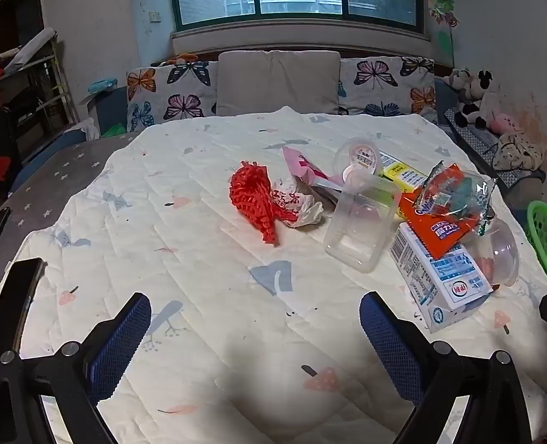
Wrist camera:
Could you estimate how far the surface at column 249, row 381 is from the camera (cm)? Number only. 17.1
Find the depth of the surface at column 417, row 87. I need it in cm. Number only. 100.3
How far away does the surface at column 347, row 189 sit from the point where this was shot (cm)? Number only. 27.1
